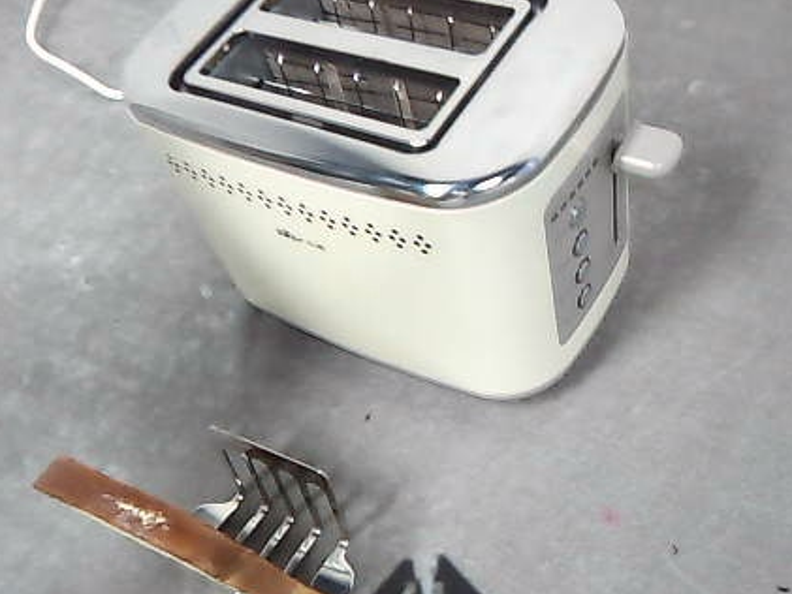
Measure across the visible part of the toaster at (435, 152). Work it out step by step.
True span ≈ 27.7 cm
Edge pixels: (150, 30), (629, 236)
Span in the image = sqrt((629 - 150)^2 + (236 - 30)^2) = 521 px
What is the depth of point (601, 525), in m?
0.450
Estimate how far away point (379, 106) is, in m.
0.418
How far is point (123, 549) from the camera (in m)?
0.501
